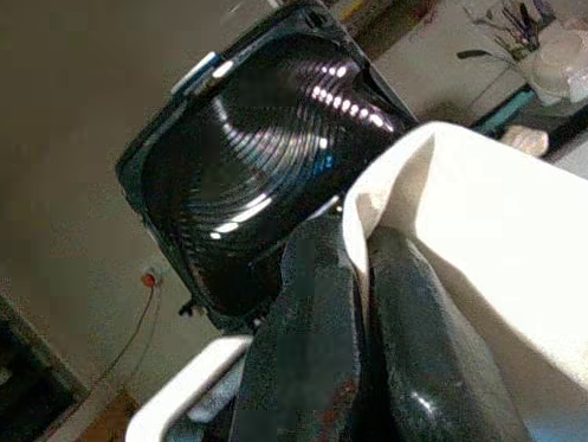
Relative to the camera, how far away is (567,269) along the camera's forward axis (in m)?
0.09

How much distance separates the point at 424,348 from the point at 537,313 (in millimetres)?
42

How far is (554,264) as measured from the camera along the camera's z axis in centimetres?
8.7

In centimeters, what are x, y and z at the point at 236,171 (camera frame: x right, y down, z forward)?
(-9.2, -8.0, 76.8)

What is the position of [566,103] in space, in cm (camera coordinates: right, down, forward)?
(61.4, -26.4, 103.6)

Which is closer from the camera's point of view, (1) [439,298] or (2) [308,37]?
(1) [439,298]

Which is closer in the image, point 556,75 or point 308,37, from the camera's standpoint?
point 308,37

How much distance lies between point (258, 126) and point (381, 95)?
20.2 centimetres

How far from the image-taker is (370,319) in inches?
2.79

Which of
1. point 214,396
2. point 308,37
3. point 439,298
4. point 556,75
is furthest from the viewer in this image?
point 556,75

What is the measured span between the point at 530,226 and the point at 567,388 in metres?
0.03

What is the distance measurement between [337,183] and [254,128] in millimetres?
157

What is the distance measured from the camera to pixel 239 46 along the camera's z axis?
0.75m

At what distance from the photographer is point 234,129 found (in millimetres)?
758

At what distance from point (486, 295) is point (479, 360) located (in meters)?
0.03

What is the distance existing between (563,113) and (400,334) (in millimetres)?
1192

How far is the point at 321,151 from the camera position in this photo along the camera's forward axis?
74.9cm

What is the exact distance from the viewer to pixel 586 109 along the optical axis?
0.75 metres

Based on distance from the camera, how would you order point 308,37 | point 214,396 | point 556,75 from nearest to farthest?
point 214,396 → point 308,37 → point 556,75

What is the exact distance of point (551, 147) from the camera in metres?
0.80

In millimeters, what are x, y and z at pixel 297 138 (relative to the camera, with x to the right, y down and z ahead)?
(6, -130, 747)

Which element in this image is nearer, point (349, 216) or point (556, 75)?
point (349, 216)

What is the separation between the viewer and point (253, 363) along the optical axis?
6.4 centimetres
